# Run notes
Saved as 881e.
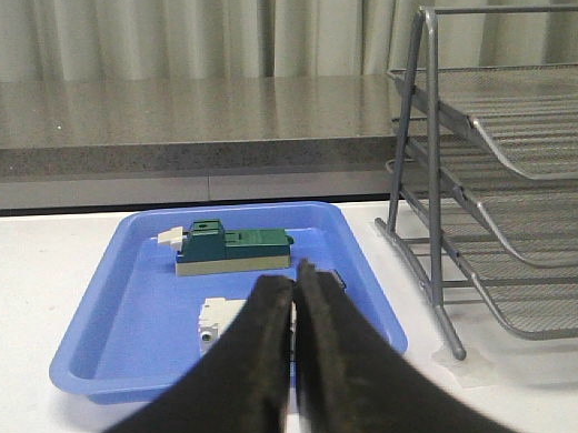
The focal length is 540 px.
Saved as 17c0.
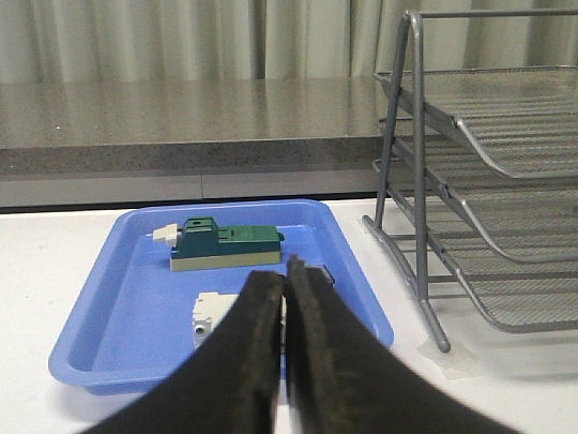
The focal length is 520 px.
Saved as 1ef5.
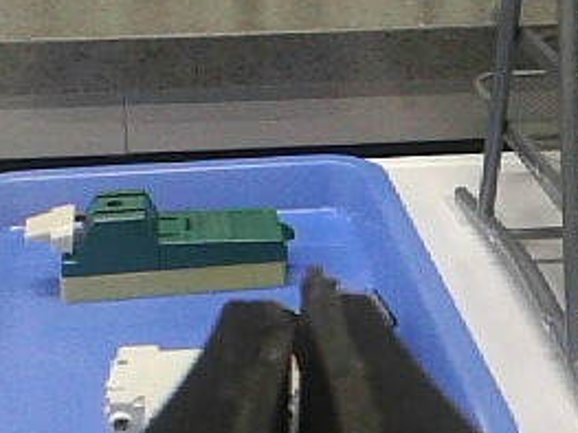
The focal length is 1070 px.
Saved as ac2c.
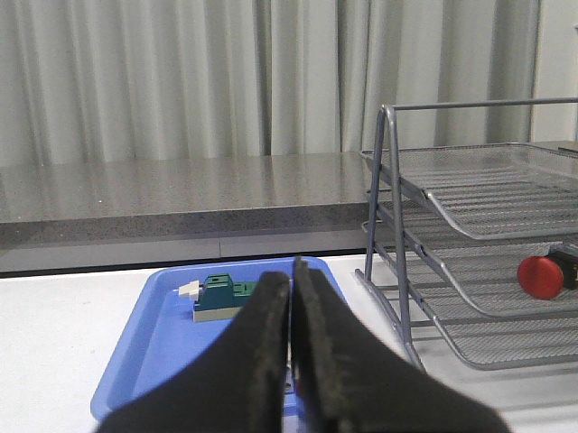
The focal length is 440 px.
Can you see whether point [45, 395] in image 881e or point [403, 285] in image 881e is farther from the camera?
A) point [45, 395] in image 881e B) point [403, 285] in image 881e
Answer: B)
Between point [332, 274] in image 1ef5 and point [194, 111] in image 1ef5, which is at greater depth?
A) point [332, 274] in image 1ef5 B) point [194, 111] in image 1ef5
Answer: B)
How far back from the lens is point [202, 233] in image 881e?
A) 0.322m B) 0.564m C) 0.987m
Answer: B)
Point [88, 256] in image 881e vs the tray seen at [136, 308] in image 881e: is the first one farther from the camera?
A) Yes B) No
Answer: A)
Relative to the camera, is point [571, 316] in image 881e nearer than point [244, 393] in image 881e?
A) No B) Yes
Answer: A)
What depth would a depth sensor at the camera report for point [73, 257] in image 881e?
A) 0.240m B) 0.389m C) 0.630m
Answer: C)
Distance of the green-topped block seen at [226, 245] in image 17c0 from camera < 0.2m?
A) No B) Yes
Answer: A)
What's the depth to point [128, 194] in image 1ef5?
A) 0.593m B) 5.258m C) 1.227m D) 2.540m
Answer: A)
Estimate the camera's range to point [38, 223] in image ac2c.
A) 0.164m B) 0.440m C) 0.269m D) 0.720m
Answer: D)
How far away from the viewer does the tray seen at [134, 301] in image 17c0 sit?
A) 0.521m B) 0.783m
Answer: A)
